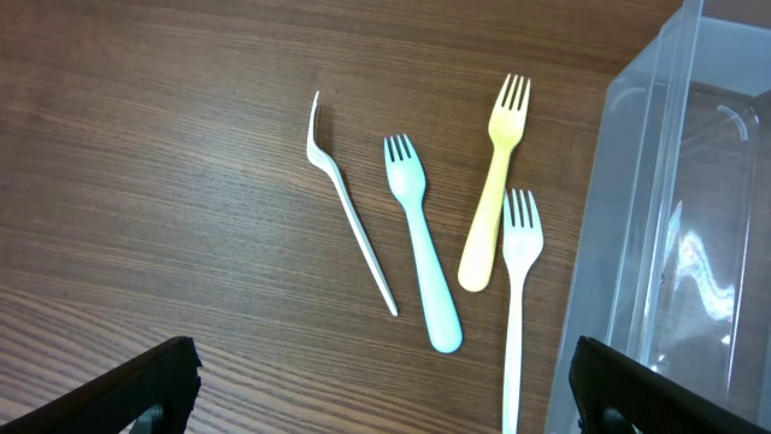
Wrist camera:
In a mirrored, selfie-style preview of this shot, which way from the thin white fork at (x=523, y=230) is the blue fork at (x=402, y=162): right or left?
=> right
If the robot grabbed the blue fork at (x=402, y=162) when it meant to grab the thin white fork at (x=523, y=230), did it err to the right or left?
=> left
